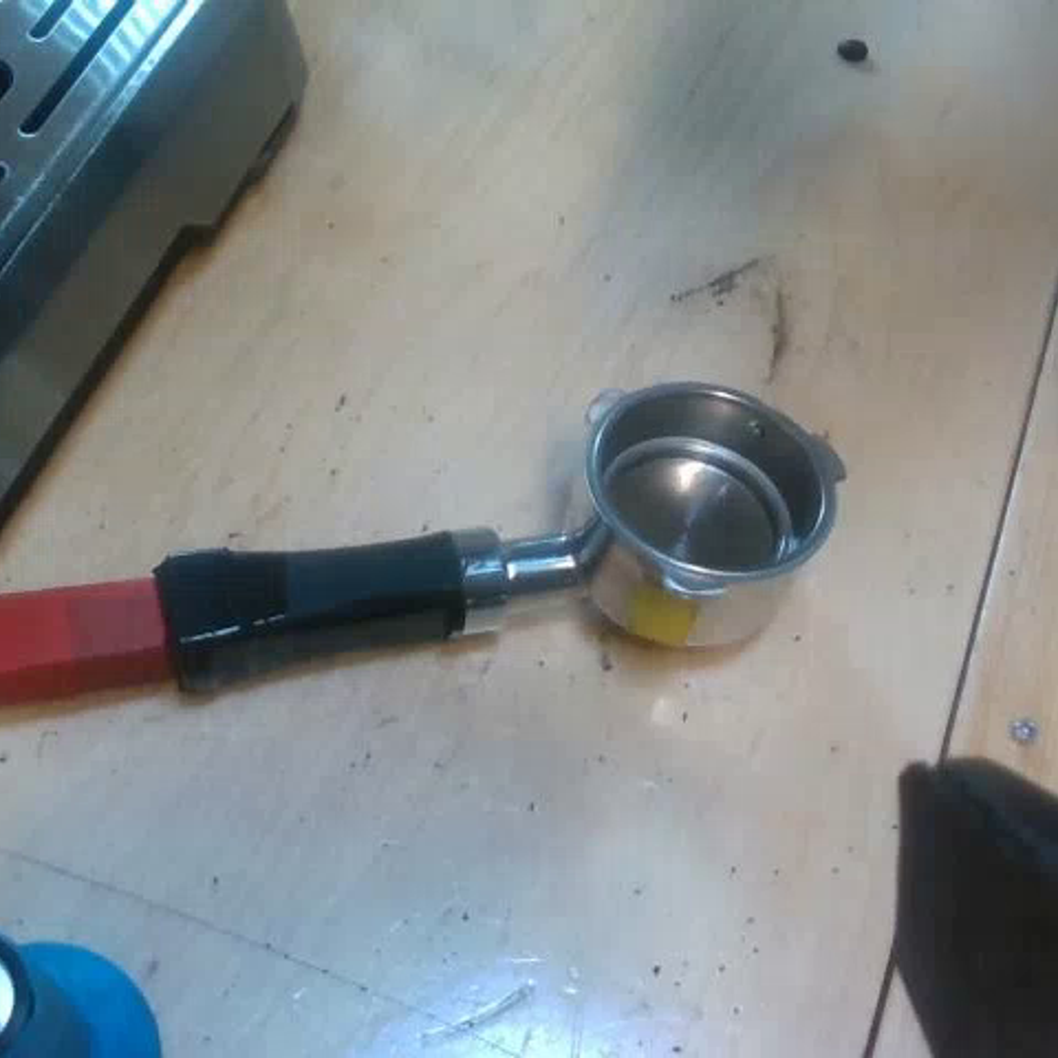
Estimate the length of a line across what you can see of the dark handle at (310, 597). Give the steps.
Actual size: about 6.9 cm
Opposite edges: (168, 627), (459, 567)
Size in pixels = sqrt((459 - 168)^2 + (627 - 567)^2) = 297 px
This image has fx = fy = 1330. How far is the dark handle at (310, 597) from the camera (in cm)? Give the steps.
Distance from the camera = focal length * actual size / size in pixels = 1330 * 6.9 / 297 = 30.9 cm
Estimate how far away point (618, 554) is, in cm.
30.5
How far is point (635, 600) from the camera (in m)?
0.310
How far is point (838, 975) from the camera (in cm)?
29.3
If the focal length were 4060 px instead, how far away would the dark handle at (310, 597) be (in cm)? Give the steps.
Distance from the camera = focal length * actual size / size in pixels = 4060 * 6.9 / 297 = 94.3 cm
